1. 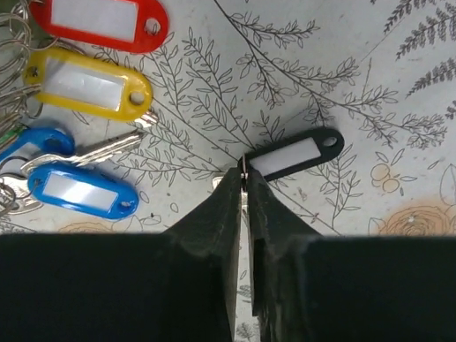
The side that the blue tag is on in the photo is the left.
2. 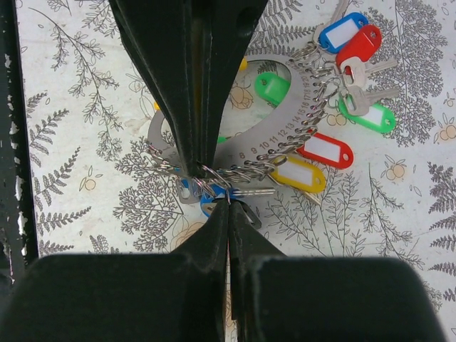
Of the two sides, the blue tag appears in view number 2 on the right.
